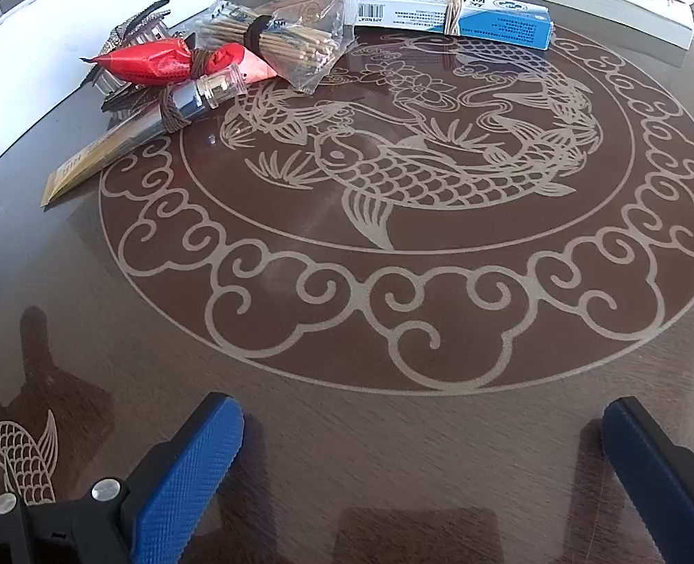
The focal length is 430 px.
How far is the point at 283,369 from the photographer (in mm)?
126

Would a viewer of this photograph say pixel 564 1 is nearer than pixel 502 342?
No

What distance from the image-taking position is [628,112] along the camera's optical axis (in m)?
0.182

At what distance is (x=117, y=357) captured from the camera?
0.137 meters

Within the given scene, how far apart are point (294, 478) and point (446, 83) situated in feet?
0.662

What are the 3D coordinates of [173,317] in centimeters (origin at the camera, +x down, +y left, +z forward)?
(1.3, 6.2, 14.3)

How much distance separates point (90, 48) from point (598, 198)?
0.409 meters

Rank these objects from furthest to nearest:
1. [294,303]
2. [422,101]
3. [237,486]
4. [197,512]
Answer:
[422,101] > [294,303] > [237,486] > [197,512]

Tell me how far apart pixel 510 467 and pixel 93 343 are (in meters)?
0.149

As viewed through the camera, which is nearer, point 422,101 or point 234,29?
point 422,101

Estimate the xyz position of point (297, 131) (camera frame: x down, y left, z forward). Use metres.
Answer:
(-0.072, 0.026, 0.196)

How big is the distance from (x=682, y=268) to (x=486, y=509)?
115mm

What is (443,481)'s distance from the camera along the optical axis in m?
0.101

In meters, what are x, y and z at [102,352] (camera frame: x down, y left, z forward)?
(0.026, 0.093, 0.139)

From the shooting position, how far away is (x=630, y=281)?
4.89 inches

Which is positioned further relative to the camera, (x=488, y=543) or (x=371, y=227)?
(x=371, y=227)

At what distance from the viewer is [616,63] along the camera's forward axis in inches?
8.56

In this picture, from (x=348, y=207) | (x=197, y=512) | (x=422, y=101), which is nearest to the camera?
(x=197, y=512)

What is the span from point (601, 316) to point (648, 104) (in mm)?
163

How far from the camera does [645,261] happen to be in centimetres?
12.8

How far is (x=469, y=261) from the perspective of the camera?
13.9 centimetres

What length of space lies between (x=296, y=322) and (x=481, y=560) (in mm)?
89

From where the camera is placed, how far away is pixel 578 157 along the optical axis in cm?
16.3
